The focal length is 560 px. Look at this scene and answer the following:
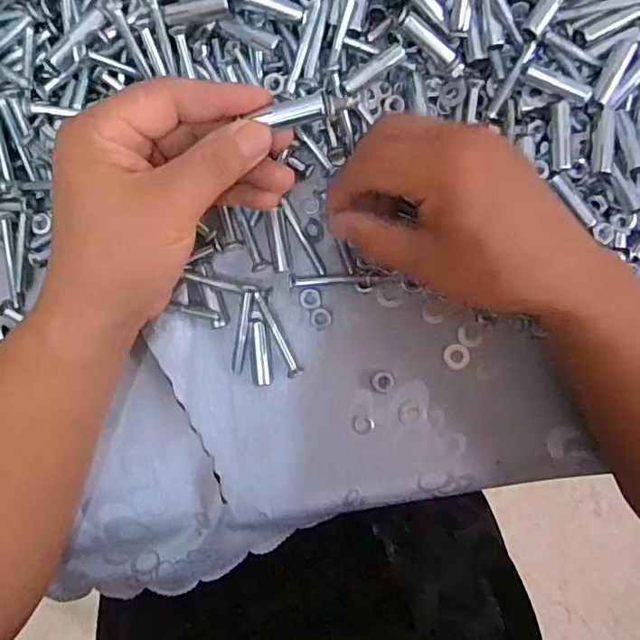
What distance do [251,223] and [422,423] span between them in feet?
0.536

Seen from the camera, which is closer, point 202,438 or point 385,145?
point 385,145

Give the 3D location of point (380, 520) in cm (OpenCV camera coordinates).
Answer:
(5.6, 18.7, 52.0)

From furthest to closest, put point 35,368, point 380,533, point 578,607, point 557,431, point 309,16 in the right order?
point 578,607 → point 380,533 → point 557,431 → point 309,16 → point 35,368

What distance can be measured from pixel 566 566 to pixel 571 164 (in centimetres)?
106.1

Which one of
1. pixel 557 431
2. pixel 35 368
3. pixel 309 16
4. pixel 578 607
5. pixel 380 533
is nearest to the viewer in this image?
pixel 35 368

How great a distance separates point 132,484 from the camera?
33.6 cm

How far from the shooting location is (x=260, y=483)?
34.1cm

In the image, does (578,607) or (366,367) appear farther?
(578,607)

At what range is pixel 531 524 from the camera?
1147 mm

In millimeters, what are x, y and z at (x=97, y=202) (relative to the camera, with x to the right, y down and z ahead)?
(-93, -49, 234)

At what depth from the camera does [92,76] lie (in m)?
0.316

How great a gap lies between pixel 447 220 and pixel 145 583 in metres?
0.294

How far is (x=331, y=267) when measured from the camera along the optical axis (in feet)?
1.131

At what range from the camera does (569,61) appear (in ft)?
1.091

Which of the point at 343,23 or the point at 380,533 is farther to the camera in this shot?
the point at 380,533

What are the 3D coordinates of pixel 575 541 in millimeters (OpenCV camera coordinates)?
(519, 451, 1130)

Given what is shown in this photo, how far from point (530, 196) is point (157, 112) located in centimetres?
17.7

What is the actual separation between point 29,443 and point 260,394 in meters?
0.128

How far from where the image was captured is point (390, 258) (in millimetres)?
284

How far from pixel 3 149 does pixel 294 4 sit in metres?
0.183

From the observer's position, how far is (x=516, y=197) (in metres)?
0.257

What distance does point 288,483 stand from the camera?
34.3 centimetres
